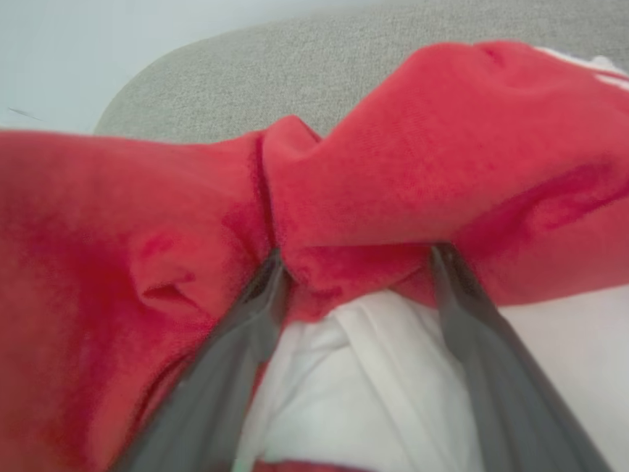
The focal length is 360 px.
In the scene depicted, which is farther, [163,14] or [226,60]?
[163,14]

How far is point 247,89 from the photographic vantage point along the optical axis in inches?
8.42

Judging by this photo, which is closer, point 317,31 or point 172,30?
point 317,31

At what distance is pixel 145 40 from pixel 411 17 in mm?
338

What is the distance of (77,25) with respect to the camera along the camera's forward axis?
1.319 feet

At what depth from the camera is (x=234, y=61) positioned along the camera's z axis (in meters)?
0.233

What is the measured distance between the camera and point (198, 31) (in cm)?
38.5

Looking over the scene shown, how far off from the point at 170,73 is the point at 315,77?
12.3 cm

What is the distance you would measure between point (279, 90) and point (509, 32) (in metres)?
0.123

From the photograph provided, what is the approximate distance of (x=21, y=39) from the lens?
1.411ft

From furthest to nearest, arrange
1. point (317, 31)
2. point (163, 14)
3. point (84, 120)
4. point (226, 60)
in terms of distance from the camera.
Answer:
1. point (84, 120)
2. point (163, 14)
3. point (226, 60)
4. point (317, 31)

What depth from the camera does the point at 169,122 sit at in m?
0.232

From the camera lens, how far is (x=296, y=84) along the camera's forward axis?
19.8cm

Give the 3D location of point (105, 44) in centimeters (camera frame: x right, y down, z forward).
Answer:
(-23.5, -21.7, 42.2)

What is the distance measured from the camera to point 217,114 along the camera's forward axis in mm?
215

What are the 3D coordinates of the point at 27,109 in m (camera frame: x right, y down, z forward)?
(-0.423, -0.188, 0.559)

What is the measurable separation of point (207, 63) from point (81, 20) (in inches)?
10.07

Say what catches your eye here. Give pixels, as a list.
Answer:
- garment (474, 135)
